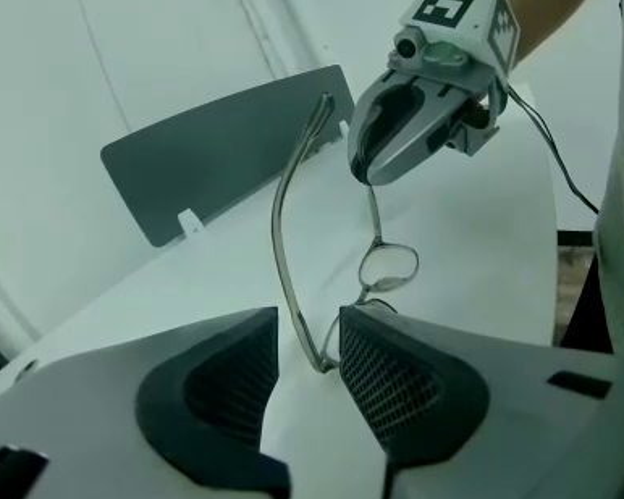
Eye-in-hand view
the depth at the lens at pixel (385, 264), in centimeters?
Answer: Around 23.3 centimeters
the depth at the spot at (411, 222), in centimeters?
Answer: Around 26.5 centimeters
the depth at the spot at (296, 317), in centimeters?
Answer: Around 21.2 centimeters
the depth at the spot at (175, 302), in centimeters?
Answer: Around 31.8 centimeters
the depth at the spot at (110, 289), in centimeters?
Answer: Around 44.7 centimeters
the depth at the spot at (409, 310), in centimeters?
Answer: Around 18.2 centimeters
